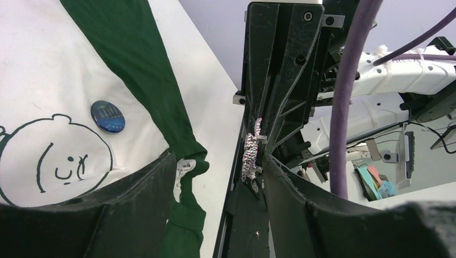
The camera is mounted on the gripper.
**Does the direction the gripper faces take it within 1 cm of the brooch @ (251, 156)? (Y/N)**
N

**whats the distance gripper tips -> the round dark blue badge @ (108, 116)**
18.8 cm

